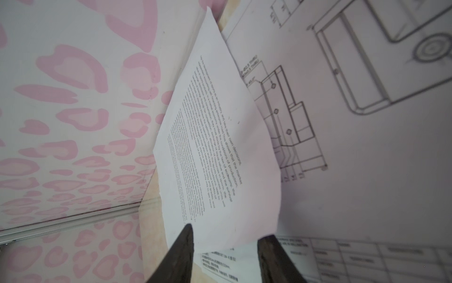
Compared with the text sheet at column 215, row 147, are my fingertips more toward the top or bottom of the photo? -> The fingertips are closer to the bottom edge than the text sheet at column 215, row 147.
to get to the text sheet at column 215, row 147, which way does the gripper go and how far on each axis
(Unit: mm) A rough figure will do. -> You'd move 9 mm left, 10 mm up and 81 mm forward.
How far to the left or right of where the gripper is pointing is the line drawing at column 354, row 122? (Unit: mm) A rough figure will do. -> That's 59 mm right.
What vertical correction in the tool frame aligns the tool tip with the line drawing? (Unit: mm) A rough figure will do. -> Just 63 mm up.
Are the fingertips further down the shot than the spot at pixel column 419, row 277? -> No.
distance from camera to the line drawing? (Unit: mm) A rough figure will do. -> Approximately 71 mm.
